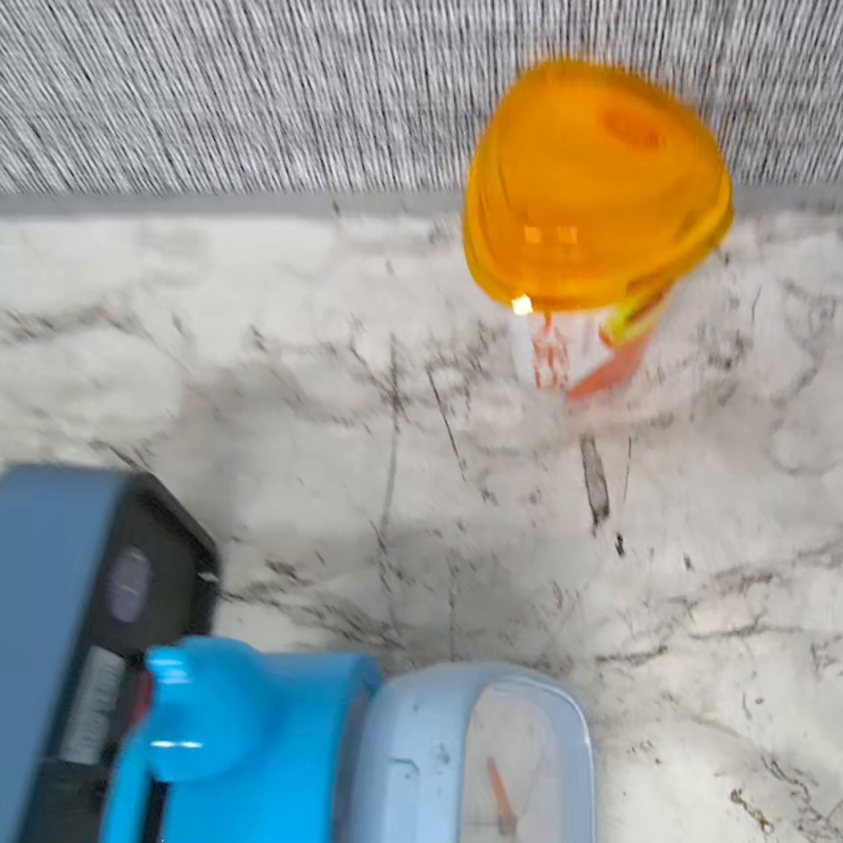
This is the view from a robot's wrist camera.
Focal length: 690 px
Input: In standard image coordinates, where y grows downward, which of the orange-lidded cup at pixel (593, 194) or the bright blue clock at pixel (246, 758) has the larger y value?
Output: the bright blue clock
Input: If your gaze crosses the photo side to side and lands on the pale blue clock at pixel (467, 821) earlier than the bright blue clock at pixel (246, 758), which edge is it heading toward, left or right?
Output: left
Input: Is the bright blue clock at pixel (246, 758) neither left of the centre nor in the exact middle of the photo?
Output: no
